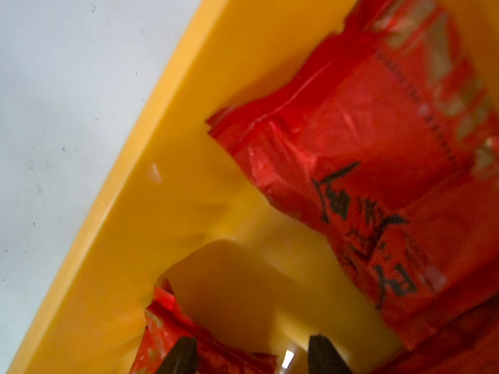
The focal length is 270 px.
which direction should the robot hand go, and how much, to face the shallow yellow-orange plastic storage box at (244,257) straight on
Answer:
0.3 cm left, 1.2 cm up
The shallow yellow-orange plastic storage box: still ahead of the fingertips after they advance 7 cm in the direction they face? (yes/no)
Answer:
no
